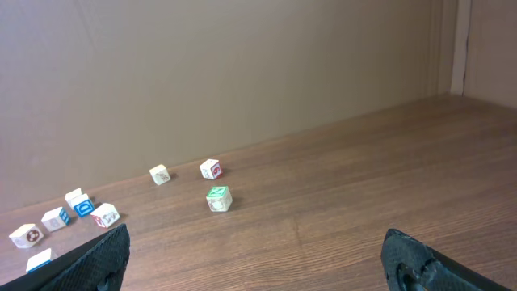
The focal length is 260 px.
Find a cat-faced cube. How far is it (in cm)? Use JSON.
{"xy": [105, 214], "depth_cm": 46.0}
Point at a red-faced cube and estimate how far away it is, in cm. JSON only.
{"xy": [211, 166], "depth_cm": 51.8}
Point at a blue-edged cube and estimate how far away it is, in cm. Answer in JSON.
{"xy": [81, 202], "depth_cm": 52.1}
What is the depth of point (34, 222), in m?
0.547
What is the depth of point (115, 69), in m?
0.540
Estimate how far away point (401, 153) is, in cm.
45.6
